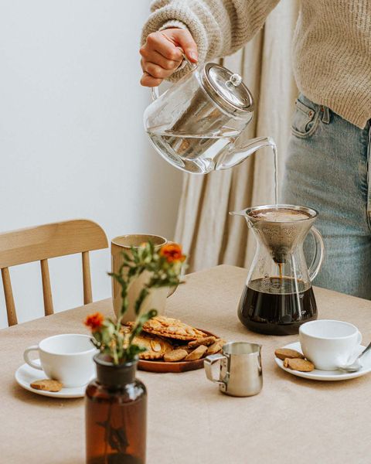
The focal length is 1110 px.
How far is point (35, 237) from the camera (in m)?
2.049
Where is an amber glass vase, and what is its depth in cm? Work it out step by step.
Position in the image: (115, 414)
Edges: (106, 356), (117, 463)
Size in pixels = √((117 − 106)² + (463 − 356)²) = 108 px
Physical size ≈ 12.6 cm
Distance from the camera = focal length × physical size / size in pixels = 1110 × 12.6 / 108 = 129.5 cm
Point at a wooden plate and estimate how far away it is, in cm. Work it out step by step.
Position in the image: (173, 365)
Edges: (141, 370), (219, 337)
Size in pixels = √((219 − 141)² + (370 − 337)²) = 85 px
Physical size ≈ 12.3 cm
Distance from the camera = focal length × physical size / size in pixels = 1110 × 12.3 / 85 = 160.6 cm
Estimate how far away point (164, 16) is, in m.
1.950
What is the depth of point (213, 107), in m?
1.700
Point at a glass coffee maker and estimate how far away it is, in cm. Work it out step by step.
Position in the image: (280, 270)
Edges: (275, 333), (286, 205)
Size in pixels = √((286 − 275)² + (333 − 205)²) = 128 px
Physical size ≈ 20.3 cm
Distance from the camera = focal length × physical size / size in pixels = 1110 × 20.3 / 128 = 176.0 cm
